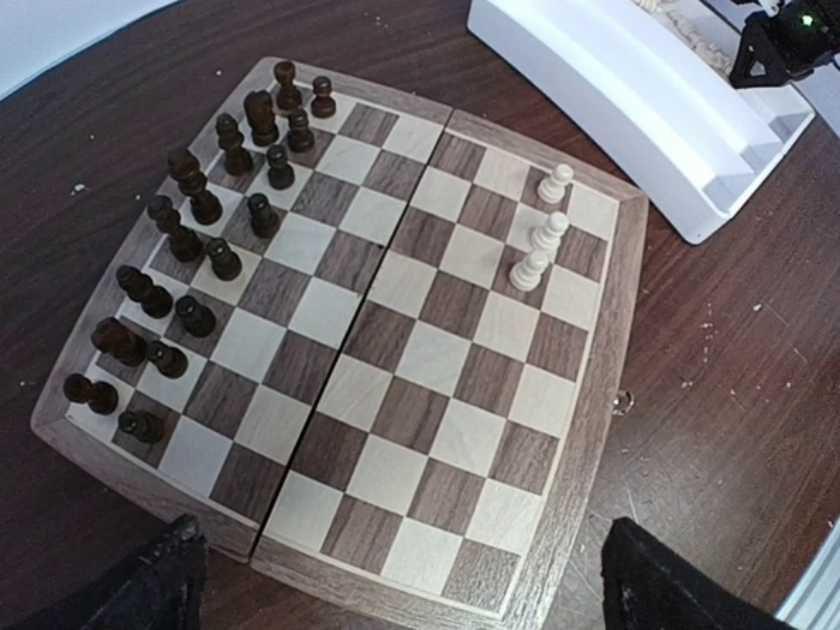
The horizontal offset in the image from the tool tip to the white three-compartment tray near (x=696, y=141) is 24 cm to the right.
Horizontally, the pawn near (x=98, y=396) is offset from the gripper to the left.
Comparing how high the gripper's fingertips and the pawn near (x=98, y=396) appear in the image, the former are lower.
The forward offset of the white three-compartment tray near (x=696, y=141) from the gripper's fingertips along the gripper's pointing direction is 29 cm.
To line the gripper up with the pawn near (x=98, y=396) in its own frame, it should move 15 cm to the left and 3 cm down.
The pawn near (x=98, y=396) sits 19 cm from the camera.
